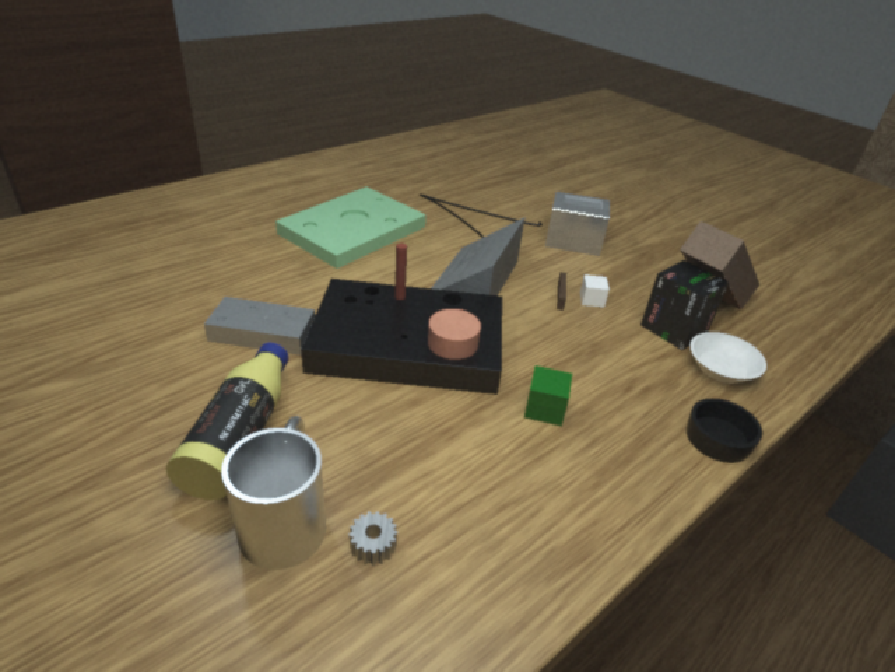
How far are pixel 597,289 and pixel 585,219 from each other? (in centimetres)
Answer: 13.5 centimetres
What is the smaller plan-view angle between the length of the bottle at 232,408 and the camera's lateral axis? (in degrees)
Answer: 81 degrees
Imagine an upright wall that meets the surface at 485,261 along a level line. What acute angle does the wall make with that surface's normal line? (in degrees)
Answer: 39 degrees
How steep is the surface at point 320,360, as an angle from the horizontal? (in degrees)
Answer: 90 degrees
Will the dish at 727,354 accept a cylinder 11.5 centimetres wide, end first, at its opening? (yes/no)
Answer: No
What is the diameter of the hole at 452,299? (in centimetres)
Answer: 2.3 centimetres
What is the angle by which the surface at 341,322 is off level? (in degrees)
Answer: 0 degrees
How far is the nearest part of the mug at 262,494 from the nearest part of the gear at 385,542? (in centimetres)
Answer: 2.0 centimetres
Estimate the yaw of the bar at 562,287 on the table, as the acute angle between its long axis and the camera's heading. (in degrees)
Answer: 6 degrees
